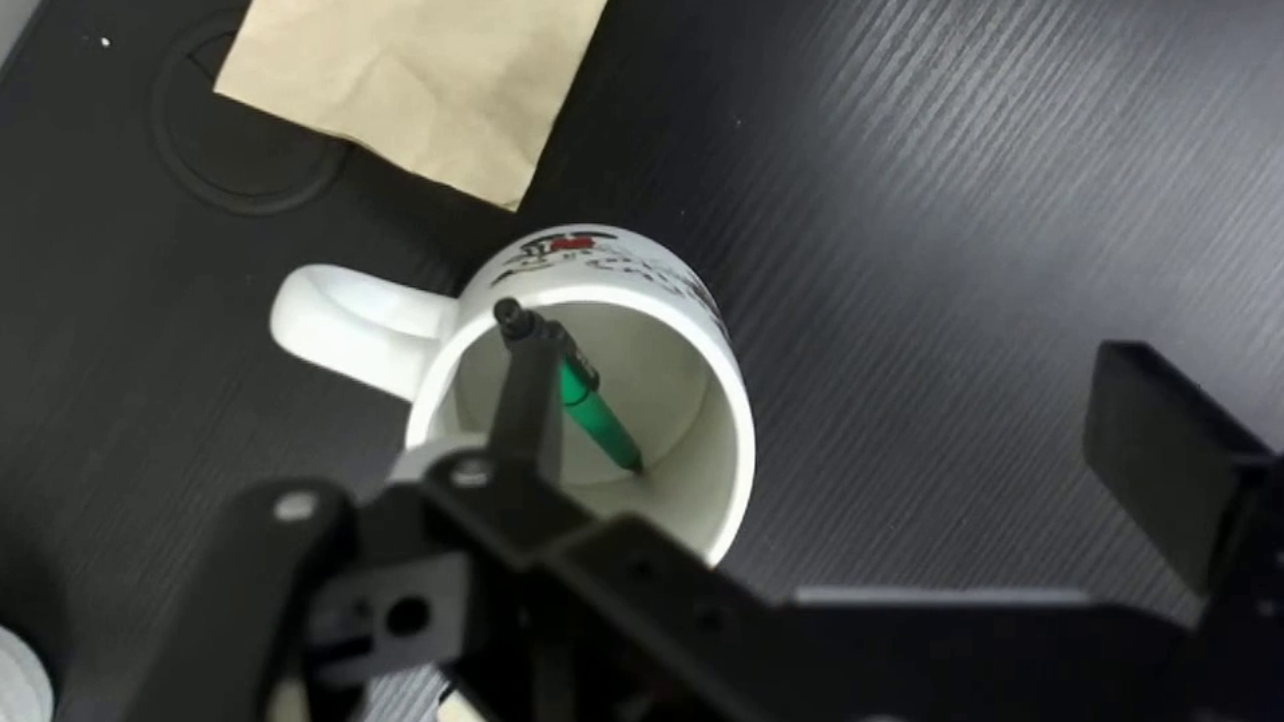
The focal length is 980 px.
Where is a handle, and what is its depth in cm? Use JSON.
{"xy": [353, 321], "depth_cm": 25.4}
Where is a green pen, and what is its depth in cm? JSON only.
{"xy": [621, 448], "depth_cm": 31.5}
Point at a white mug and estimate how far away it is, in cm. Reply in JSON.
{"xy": [407, 338], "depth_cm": 25.3}
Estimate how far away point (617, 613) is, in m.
0.09
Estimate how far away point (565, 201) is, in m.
0.34
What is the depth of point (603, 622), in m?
0.09
